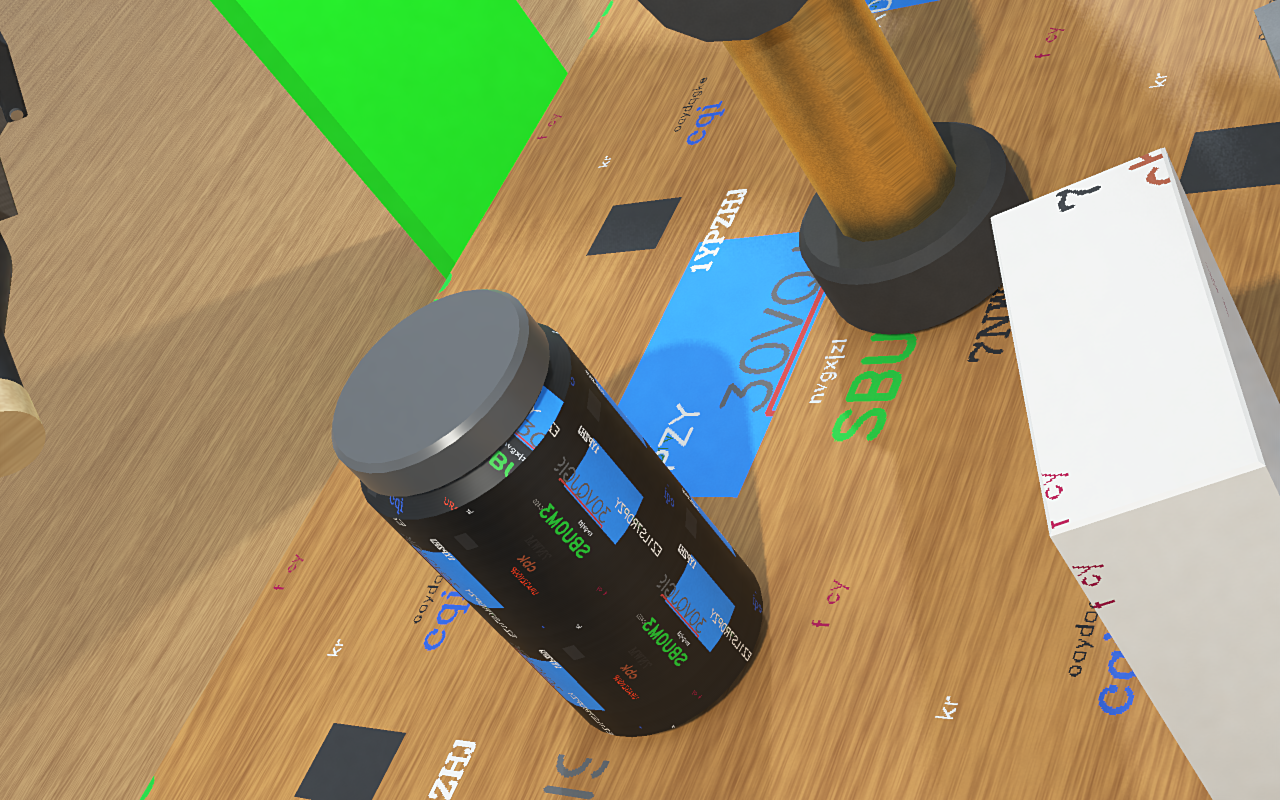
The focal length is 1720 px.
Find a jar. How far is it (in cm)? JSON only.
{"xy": [548, 512], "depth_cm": 49.3}
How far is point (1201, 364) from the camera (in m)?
0.309
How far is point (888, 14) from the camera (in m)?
0.776
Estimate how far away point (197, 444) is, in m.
2.245
